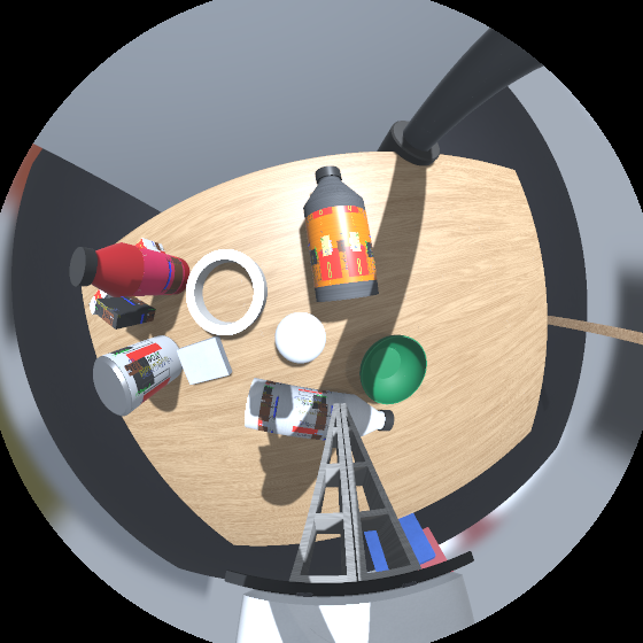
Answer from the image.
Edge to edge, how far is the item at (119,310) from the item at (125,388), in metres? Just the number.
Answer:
0.023
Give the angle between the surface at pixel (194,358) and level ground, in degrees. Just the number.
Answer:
0
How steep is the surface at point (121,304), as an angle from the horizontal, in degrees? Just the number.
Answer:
90
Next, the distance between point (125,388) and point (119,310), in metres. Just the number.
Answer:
0.100
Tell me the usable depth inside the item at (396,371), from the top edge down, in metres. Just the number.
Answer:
0.034
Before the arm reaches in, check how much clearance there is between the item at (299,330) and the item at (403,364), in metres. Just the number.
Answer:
0.049
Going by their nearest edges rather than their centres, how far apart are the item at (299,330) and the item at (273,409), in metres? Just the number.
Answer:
0.032
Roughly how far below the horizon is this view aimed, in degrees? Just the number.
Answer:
81
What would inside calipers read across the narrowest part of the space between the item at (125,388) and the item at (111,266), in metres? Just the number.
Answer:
0.058
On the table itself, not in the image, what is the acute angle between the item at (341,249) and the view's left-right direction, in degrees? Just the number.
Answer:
82
